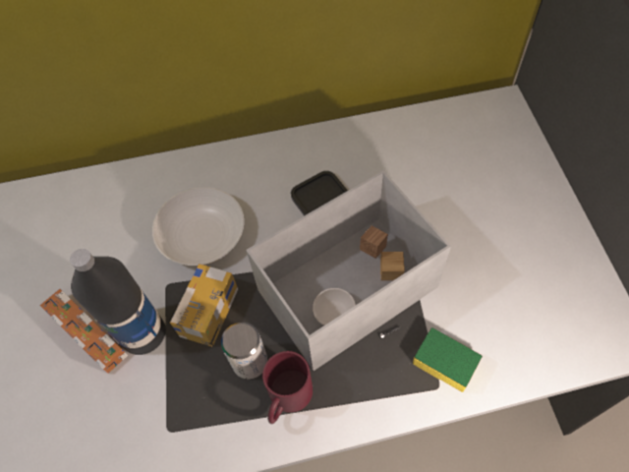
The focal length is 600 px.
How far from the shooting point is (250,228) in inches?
50.20

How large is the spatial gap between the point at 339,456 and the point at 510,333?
2.328 feet

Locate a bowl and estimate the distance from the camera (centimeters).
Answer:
(331, 305), 117.1 centimeters

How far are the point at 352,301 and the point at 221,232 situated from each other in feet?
1.057

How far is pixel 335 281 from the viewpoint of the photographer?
120.0 cm

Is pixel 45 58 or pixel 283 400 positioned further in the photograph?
pixel 45 58

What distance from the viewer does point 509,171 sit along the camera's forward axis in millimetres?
1319

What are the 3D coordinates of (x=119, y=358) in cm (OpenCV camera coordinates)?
(-36.0, 22.7, 113.0)

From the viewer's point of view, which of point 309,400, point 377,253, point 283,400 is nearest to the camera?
point 283,400

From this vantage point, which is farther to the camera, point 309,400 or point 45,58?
point 45,58

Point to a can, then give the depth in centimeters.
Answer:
(244,350), 101.3 centimeters

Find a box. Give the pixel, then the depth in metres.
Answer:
(84, 330), 1.138 metres

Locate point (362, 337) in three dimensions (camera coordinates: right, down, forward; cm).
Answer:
(9.1, 19.5, 113.9)

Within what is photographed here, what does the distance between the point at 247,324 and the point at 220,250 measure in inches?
9.93

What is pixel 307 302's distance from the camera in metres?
1.181

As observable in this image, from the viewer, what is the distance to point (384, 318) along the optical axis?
44.47 inches

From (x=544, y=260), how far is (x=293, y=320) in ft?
1.828

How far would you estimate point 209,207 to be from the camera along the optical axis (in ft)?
4.241

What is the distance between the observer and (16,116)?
1.268m

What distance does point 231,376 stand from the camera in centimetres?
111.8
